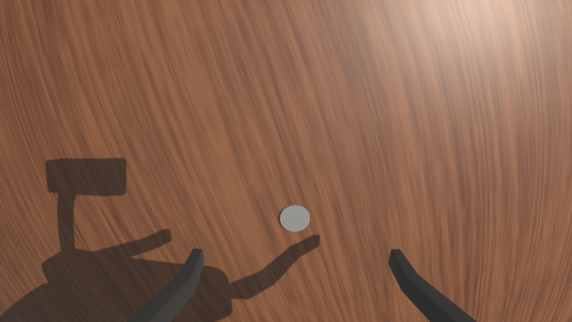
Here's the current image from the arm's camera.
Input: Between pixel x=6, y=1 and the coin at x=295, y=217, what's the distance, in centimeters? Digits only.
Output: 29.4
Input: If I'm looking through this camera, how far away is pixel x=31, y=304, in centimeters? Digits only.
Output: 23.9
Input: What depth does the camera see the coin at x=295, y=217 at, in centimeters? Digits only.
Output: 19.1
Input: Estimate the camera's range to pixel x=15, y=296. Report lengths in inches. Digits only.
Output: 9.3
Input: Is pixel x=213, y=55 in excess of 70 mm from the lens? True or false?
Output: true
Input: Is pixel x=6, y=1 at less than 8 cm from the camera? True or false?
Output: false
